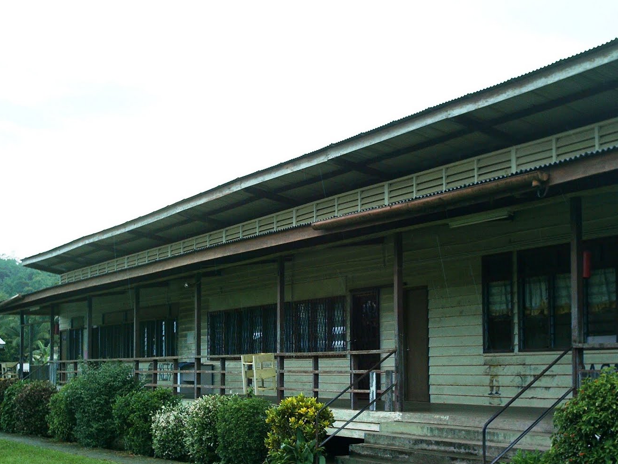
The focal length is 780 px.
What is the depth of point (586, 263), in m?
9.750
